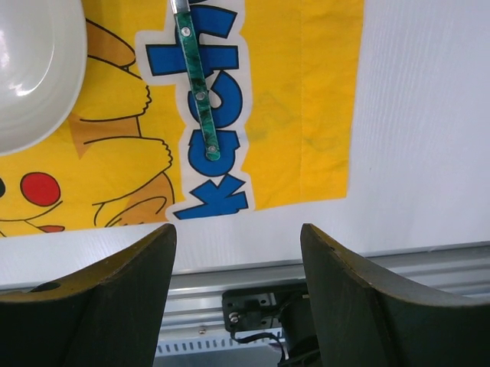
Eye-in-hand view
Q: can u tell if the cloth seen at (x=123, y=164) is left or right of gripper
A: Left.
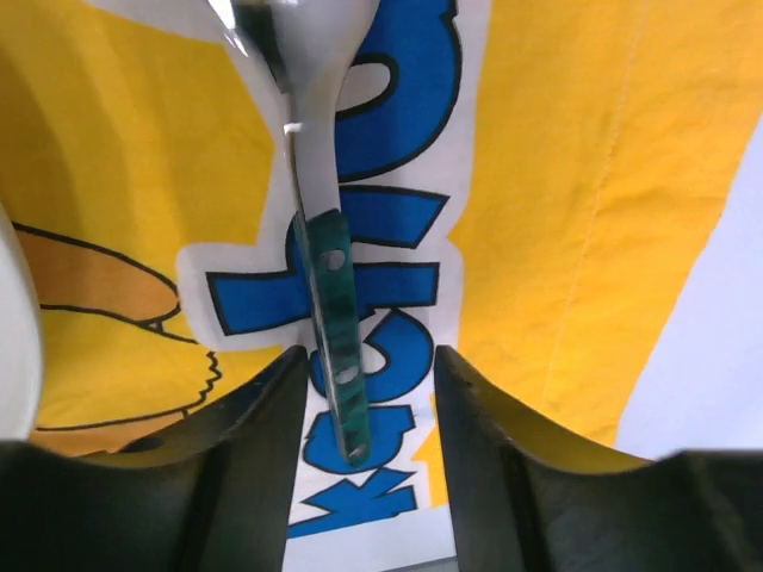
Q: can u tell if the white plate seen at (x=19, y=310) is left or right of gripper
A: Left.
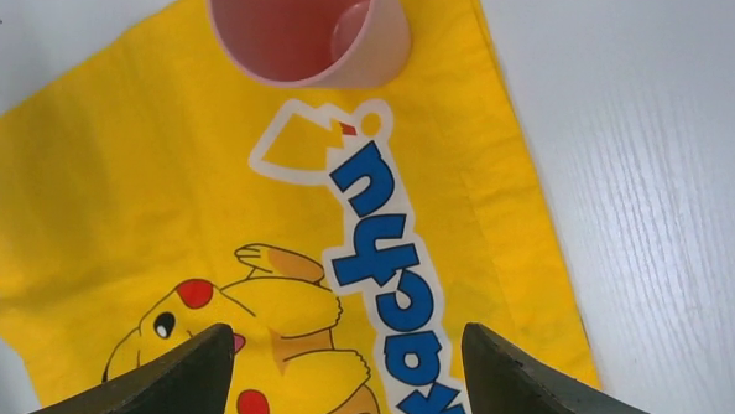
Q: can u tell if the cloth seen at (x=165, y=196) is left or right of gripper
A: Left.
